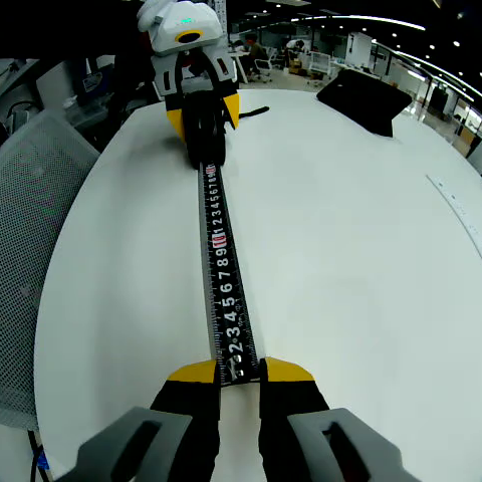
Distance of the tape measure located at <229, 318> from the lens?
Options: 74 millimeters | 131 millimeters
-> 131 millimeters
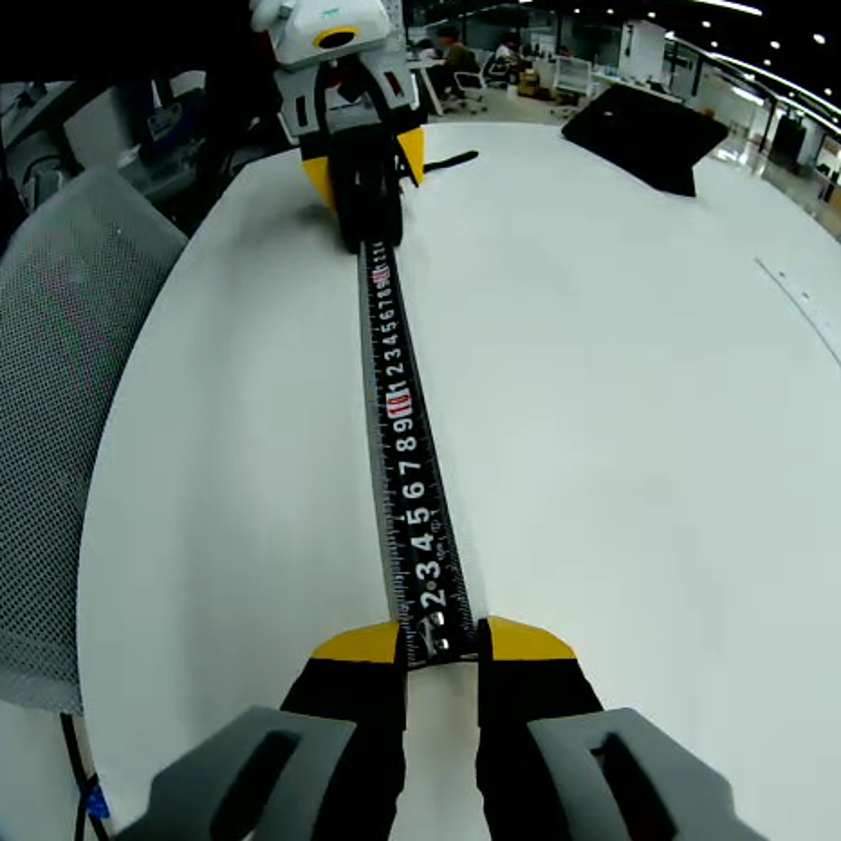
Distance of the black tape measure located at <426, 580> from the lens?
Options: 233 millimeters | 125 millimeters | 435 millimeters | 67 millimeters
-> 125 millimeters
